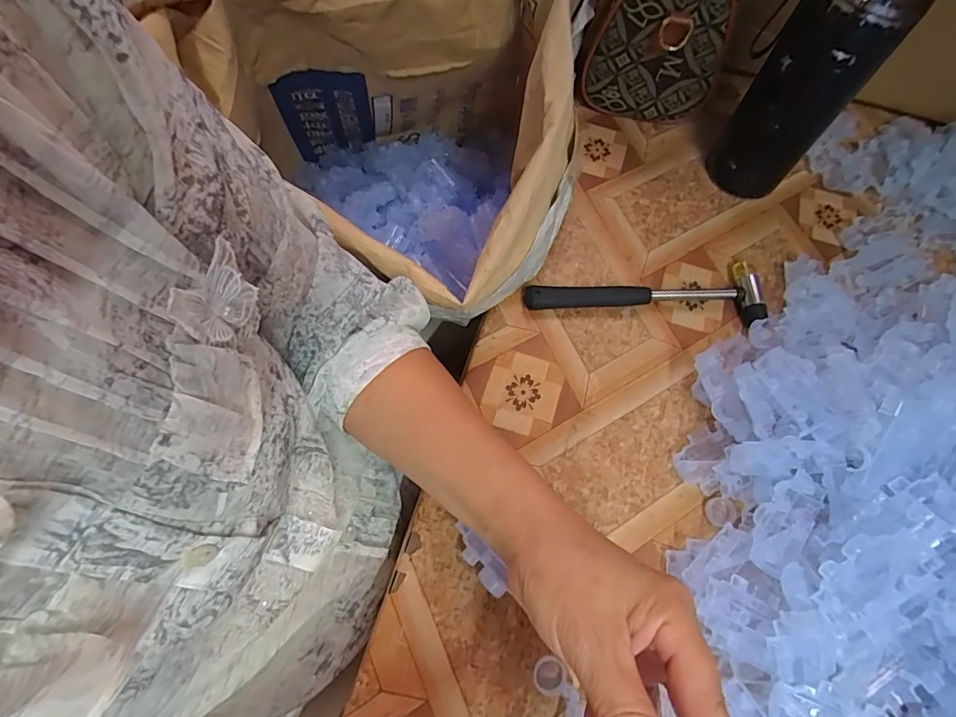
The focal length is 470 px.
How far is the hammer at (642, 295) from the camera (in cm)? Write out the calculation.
Edge pixels: (523, 289), (767, 307)
Real span across the view: about 21.1 cm
Span in pixels = sqrt((767 - 523)^2 + (307 - 289)^2) = 245 px
Depth = focal length * real span / span in pixels = 470 * 21.1 / 245 = 40.5 cm
